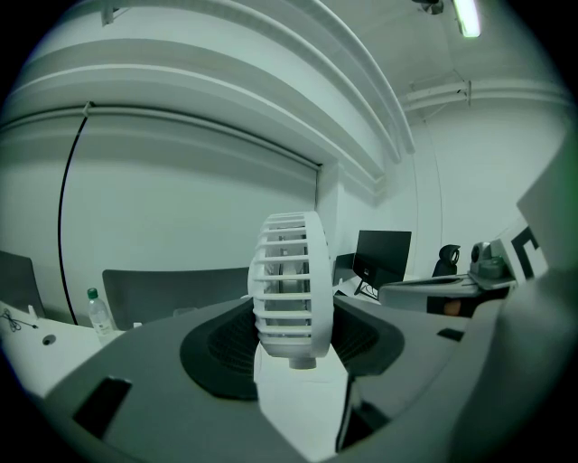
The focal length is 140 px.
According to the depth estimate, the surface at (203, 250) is 25.4 in from the camera.
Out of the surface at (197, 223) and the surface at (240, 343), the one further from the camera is the surface at (197, 223).
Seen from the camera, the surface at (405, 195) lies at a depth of 54.2 in.
